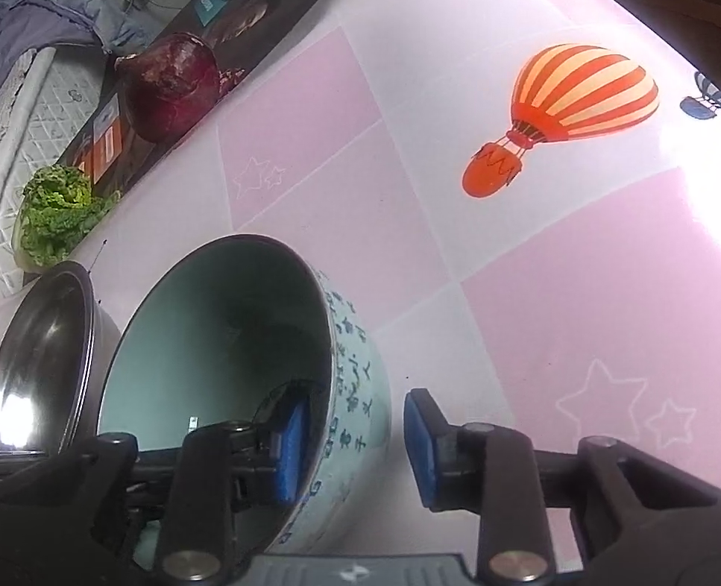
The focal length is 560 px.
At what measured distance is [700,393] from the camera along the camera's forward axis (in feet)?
0.430

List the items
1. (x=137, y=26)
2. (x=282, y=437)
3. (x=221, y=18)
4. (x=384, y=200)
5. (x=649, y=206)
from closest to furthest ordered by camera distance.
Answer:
1. (x=282, y=437)
2. (x=649, y=206)
3. (x=384, y=200)
4. (x=221, y=18)
5. (x=137, y=26)

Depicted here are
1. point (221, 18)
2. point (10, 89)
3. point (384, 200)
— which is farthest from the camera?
point (10, 89)

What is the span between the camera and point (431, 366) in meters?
0.187

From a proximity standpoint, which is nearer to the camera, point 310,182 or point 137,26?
point 310,182

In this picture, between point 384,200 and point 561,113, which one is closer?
point 561,113

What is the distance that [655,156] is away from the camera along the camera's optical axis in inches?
6.81

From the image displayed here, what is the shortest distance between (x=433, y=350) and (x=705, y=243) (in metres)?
0.098

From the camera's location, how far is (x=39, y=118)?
3.430ft

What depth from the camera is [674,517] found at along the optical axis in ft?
0.207

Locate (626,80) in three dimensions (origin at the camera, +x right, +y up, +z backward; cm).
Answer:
(10.9, 8.6, -19.8)

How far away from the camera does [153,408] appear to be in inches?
7.45

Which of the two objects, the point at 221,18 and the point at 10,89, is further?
the point at 10,89

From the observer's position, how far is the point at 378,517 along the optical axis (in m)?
0.175

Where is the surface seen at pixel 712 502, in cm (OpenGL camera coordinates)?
(5.3, -3.2, -6.7)

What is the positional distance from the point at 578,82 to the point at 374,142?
9.6 centimetres

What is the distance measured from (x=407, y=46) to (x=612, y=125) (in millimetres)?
124

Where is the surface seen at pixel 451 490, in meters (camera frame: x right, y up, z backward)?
(0.017, -0.037, -0.099)

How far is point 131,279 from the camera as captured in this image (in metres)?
0.340

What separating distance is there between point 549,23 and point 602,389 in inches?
6.92

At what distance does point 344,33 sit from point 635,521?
30.6cm

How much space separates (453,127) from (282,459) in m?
0.166

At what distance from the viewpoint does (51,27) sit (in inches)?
43.82
